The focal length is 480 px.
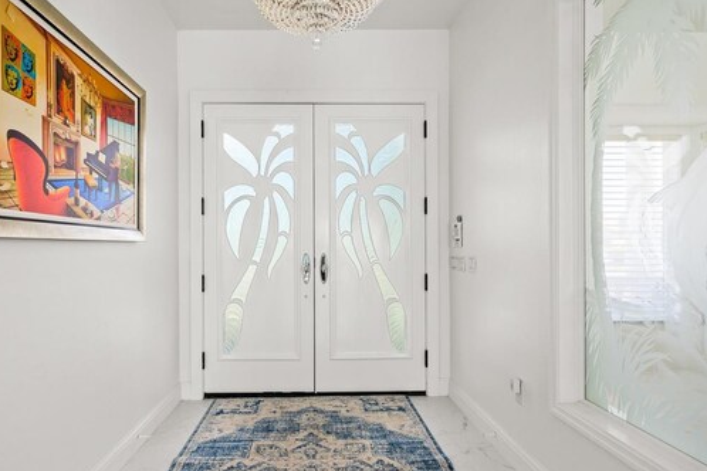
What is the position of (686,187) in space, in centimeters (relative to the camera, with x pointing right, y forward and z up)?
(95, 145, 13)

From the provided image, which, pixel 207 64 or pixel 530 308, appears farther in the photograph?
pixel 207 64

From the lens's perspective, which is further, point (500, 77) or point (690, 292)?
point (500, 77)

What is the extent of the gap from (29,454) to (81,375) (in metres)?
0.40

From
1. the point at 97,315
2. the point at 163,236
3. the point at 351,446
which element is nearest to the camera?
the point at 97,315

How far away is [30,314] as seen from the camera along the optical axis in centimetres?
155

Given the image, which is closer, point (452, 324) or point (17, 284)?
point (17, 284)

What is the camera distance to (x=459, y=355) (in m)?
3.30

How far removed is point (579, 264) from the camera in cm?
197

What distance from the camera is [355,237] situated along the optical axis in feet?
11.3

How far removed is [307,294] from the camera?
3402 millimetres

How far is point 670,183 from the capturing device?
152 centimetres

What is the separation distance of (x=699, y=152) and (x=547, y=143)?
706mm

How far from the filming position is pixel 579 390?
195 cm

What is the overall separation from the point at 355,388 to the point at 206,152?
78.3 inches

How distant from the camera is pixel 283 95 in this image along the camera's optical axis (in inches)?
135

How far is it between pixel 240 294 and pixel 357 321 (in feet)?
2.81

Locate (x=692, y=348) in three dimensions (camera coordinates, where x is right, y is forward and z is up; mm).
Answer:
(936, 1393, -315)

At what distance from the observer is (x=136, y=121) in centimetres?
251

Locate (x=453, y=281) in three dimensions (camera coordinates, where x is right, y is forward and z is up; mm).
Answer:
(697, 3437, -328)

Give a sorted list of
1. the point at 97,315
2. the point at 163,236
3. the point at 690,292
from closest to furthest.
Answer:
the point at 690,292
the point at 97,315
the point at 163,236

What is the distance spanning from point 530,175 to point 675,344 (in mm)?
1010

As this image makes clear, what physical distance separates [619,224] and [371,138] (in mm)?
2020
